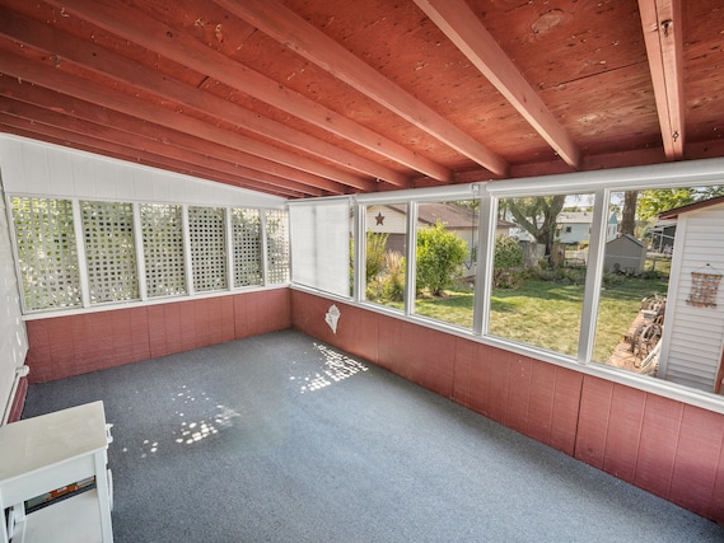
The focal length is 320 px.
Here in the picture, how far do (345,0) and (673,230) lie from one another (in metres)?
2.58

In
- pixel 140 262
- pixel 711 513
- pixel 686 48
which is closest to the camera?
pixel 686 48

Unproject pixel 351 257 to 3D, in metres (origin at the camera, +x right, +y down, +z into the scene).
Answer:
(-0.13, -0.20, 4.65)

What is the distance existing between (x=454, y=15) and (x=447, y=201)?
229cm

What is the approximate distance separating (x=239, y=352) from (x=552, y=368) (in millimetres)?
4085

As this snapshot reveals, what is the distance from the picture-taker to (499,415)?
301 centimetres

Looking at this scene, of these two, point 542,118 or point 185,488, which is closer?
point 542,118

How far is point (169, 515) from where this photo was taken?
211 cm

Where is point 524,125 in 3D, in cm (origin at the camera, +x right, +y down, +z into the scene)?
(106, -95, 202)

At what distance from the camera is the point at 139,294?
4509 mm

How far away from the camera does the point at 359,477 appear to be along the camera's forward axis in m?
2.38

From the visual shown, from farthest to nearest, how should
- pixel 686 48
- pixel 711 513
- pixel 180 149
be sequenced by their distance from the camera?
pixel 180 149 → pixel 711 513 → pixel 686 48

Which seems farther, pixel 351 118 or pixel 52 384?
pixel 52 384

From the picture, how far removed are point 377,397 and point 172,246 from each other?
3576 millimetres

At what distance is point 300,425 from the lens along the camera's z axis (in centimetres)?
304

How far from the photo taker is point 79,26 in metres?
1.62

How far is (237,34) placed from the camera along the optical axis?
1514 mm

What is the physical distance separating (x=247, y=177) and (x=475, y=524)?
4.27 metres

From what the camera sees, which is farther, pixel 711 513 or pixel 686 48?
pixel 711 513

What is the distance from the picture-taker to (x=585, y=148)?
2.26 m

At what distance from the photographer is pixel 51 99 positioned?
2370 millimetres

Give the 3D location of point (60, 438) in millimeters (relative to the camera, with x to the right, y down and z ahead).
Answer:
(-1633, 908, 1810)

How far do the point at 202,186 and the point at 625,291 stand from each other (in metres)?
5.22
